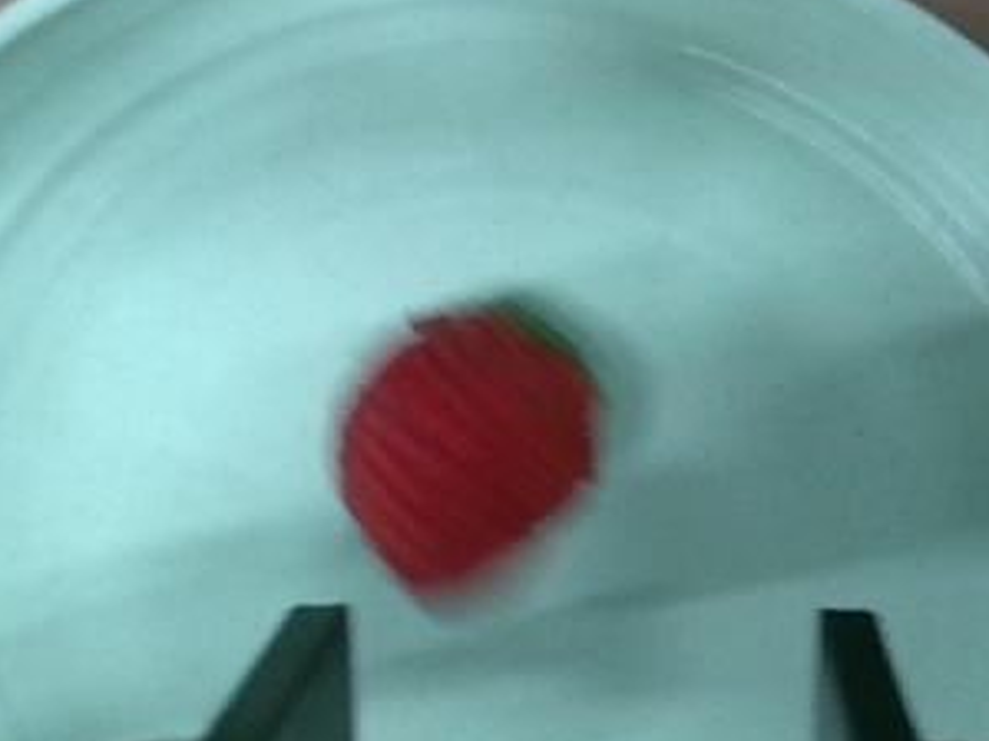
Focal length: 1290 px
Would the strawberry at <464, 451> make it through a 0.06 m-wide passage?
yes
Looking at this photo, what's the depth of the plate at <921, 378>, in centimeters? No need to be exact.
17 cm
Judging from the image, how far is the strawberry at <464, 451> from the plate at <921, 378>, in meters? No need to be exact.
0.06 m
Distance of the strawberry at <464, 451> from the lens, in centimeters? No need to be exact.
16 cm
